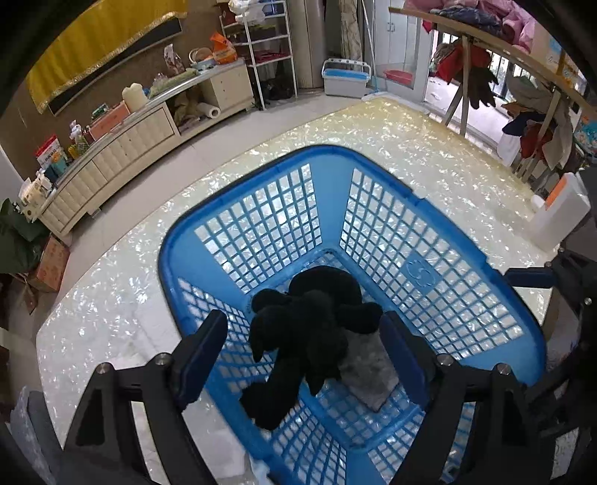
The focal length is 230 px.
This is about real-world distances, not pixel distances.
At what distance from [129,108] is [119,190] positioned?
1.824 ft

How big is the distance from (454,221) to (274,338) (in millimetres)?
320

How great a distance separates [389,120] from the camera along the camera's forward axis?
0.45m

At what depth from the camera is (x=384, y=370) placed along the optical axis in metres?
0.19

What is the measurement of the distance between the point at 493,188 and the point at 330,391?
46.3cm

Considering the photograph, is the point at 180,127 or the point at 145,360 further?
the point at 180,127

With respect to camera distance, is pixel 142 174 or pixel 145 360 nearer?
pixel 145 360

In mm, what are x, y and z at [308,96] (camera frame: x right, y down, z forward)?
(49, -1206, 1494)

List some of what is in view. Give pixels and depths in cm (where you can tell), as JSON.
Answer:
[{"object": "clothes rack", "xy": [466, 81]}, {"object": "long low cabinet", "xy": [122, 149], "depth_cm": 95.8}, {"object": "blue plastic basket", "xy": [335, 152], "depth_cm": 18.5}, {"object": "grey cloth", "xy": [369, 369], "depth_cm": 19.5}, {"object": "pearly white table", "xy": [111, 299], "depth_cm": 27.5}, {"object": "black plush toy", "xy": [309, 335], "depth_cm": 12.3}]

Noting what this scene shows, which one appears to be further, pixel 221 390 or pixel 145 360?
pixel 145 360

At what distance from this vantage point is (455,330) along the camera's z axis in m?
0.15

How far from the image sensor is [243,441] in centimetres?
7.9

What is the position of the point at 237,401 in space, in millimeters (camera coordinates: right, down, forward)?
(-34, 80, 99)

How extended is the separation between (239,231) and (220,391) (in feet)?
0.44

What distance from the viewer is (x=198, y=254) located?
0.17 metres

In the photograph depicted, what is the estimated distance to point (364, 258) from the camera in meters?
0.24

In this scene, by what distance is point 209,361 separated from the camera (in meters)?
0.08

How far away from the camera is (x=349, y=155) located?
0.593 feet
